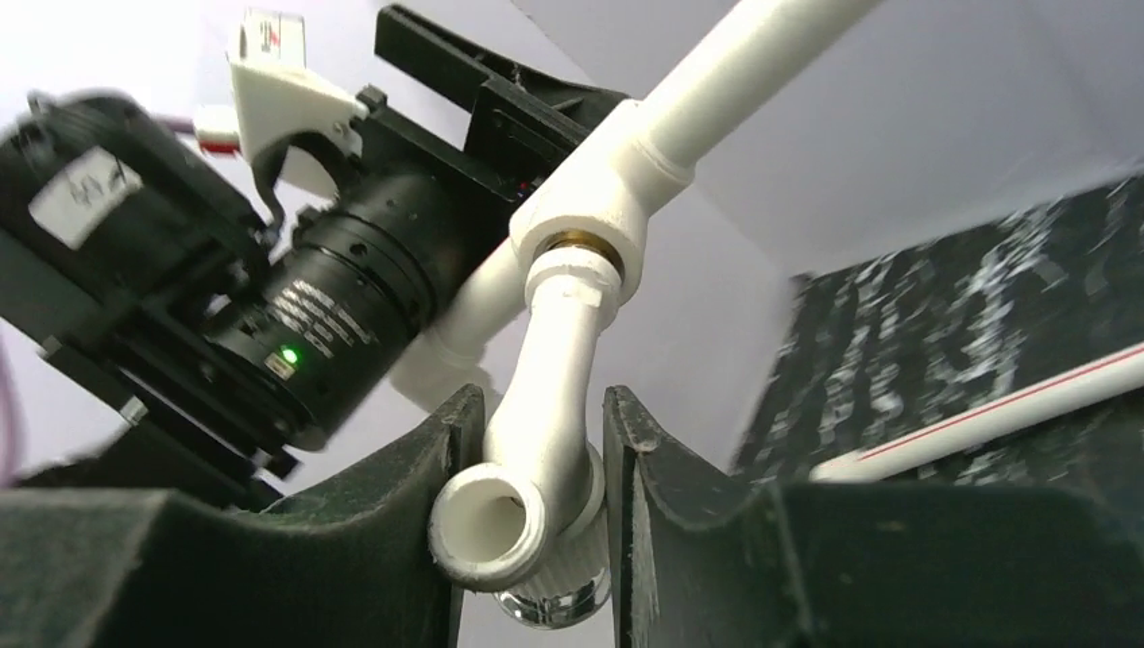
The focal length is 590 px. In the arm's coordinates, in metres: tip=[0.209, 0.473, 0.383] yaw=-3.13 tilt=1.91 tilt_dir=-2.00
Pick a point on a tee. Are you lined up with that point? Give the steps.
Tee: pixel (595, 203)
Spot straight below the gripper: below the image
Gap right in the image ≈ 0.044 m
Gap up in the image ≈ 0.032 m
Image right, in the arm's axes = (cos(yaw), sin(yaw)) = (cos(-3.13), sin(-3.13)) = (-1.000, -0.012)
Image up, in the arm's axes = (-sin(yaw), cos(yaw)) = (0.012, -1.000)
Move = gap right · image right + gap up · image up = 0.044 · (-1.000, -0.012) + 0.032 · (0.012, -1.000) = (-0.044, -0.033) m
New position = tip + move = (0.209, 0.473) + (-0.044, -0.033) = (0.165, 0.440) m
Distance to move = √((-0.044)² + (-0.033)²) = 0.055 m
Lined up (within 0.02 m)? 0.055 ≥ 0.02, so no
